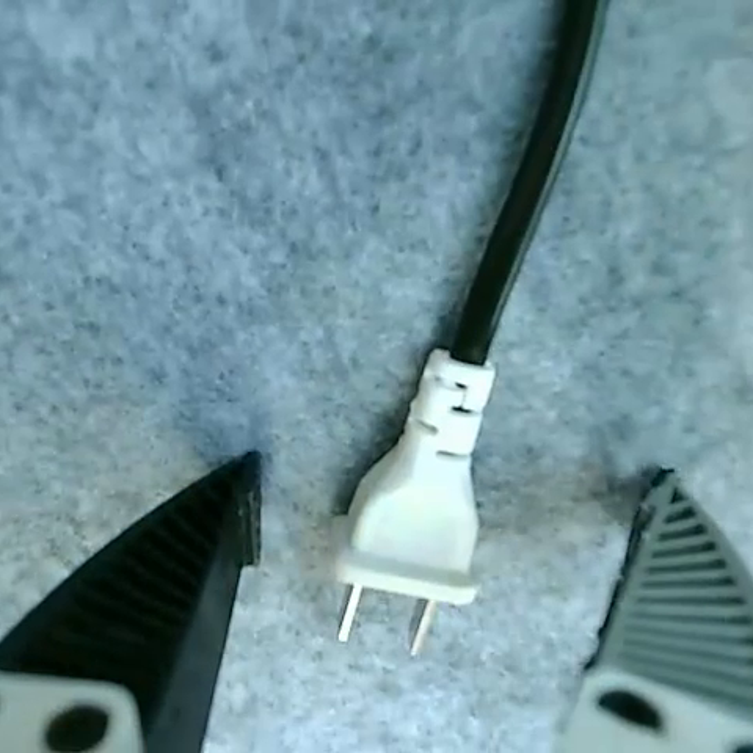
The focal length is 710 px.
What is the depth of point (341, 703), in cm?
15.4
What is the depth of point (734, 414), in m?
0.121
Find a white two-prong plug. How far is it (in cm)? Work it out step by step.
Position in the image: (403, 540)
Edges: (355, 495), (474, 505)
Size in the image = sqrt((474 - 355)**2 + (505 - 495)**2) = 119 px
True size ~ 2.0 cm
Depth = focal length * true size / size in the image = 710 * 2.0 / 119 = 11.9 cm
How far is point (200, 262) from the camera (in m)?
0.112
